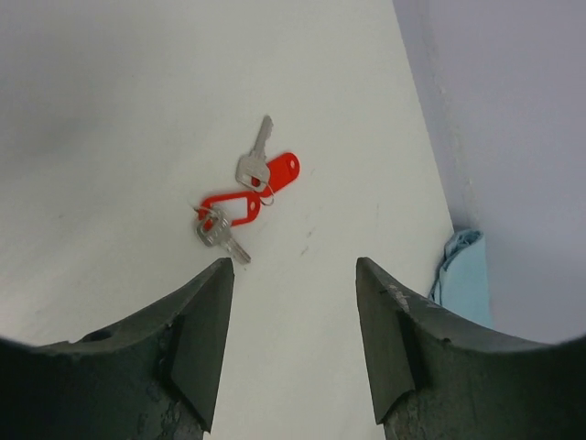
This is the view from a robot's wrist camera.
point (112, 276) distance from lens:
18.3 cm
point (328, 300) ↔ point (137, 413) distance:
27.7 cm
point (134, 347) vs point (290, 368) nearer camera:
Point (134, 347)
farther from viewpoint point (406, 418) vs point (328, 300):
Point (328, 300)
